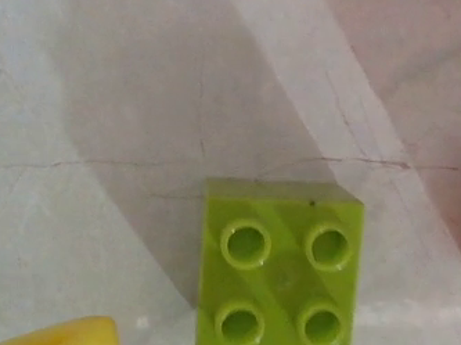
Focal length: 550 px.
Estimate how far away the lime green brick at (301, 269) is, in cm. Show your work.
Real size ≈ 3.1 cm
Edge pixels: (201, 266), (359, 271)
Size in the image = √((359 − 201)² + (271 − 266)²) = 158 px
Distance = focal length × real size / size in the image = 550 × 3.1 / 158 = 10.8 cm
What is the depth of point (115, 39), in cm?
11.5
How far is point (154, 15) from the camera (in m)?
0.116
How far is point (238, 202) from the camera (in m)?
0.103
